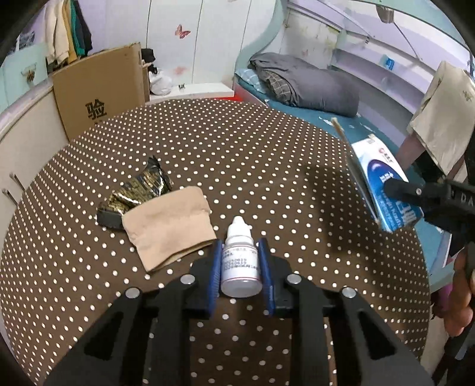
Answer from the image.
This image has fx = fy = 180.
Prompt: What depth would a depth sensor at the camera report for the tan pouch (millimetres)?
Response: 120

Prompt: Find the true width of the small white dropper bottle. [millimetres]
Response: 22

Prompt: Depth of the brown dotted round table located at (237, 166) from the viewer (millimetres)?
Response: 192

Prompt: how far is it the dark foil wrapper located at (139, 190) to the tan pouch located at (169, 223)
[millimetres]
Response: 43

